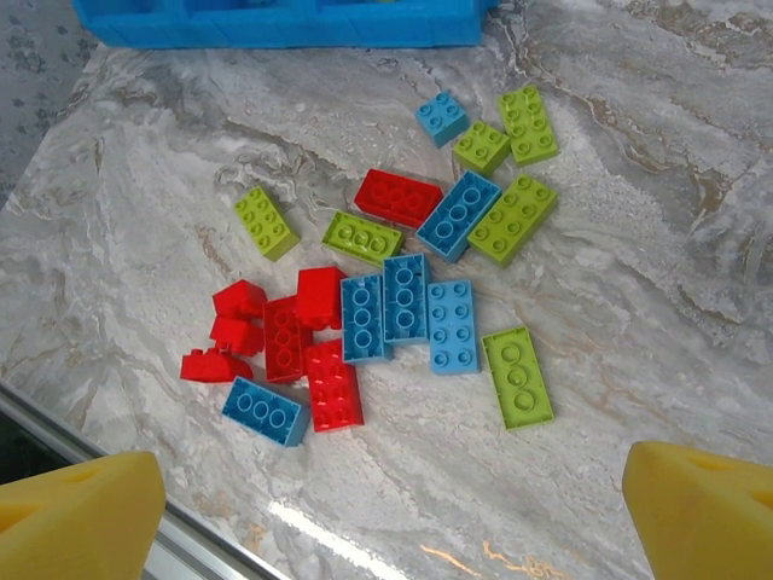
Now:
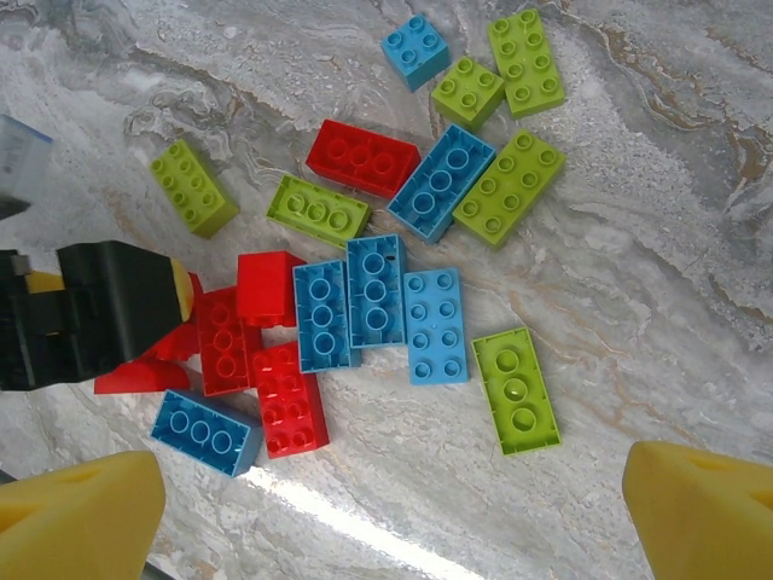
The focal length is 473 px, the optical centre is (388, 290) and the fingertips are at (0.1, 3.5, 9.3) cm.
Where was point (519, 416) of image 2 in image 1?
[519, 399]
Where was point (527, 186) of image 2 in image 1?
[525, 216]
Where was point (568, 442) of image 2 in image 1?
[562, 423]
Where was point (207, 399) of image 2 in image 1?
[267, 384]
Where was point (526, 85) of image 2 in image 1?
[526, 140]
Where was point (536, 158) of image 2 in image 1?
[533, 194]
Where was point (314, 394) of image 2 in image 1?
[353, 382]
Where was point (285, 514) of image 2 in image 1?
[325, 484]
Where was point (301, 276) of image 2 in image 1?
[347, 287]
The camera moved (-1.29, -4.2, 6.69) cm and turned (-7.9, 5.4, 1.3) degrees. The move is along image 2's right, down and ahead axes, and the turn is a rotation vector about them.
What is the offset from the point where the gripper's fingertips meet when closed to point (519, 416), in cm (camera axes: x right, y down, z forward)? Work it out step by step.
In image 1: (519, 399)
Lens distortion: small
Corrected for the turn = (519, 399) rotated by (7.9, -5.4, -1.3) degrees = (471, 328)
Shift in y = 328 - 416 = -88 px
Pixels from centre = 328 - 290 = 38 px
Depth = (focal length · move down - pixels from centre · move ahead) / shift = (473 · (-4.2) - 38 · 6.69) / (-88) = (-1986.6 - 254.22) / (-88) = -2240.82 / (-88) = 25.5 cm
Right of the camera = (x - centre x) · depth / focal length = (519 - 388) · 25.5 / 473 = 7.1 cm
Down from the camera = (y - centre y) · depth / focal length = (416 - 290) · 25.5 / 473 = 6.8 cm
From the fingertips = (right, down, depth) - fingertips = (7.1, 6.8, 25.5) - (0.1, 3.5, 9.3) = (7.0, 3.3, 16.2) cm
Between the fingers? no
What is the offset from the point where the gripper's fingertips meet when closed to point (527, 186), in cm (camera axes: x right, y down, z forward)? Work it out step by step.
In image 1: (525, 216)
Lens distortion: small
Corrected for the turn = (525, 216) rotated by (7.9, -5.4, -1.3) degrees = (479, 147)
Shift in x = 479 - 527 = -48 px
Pixels from centre = 479 - 388 = 91 px
Depth = (focal length · move right - pixels from centre · move ahead) / shift = (473 · (-1.29) - 91 · 6.69) / (-48) = (-610.17 - 608.79) / (-48) = -1218.96 / (-48) = 25.4 cm
Right of the camera = (x - centre x) · depth / focal length = (527 - 388) · 25.4 / 473 = 7.5 cm
Down from the camera = (y - centre y) · depth / focal length = (186 - 290) · 25.4 / 473 = -5.6 cm
From the fingertips = (right, down, depth) - fingertips = (7.5, -5.6, 25.4) - (0.1, 3.5, 9.3) = (7.4, -9.1, 16.1) cm
Between the fingers? no
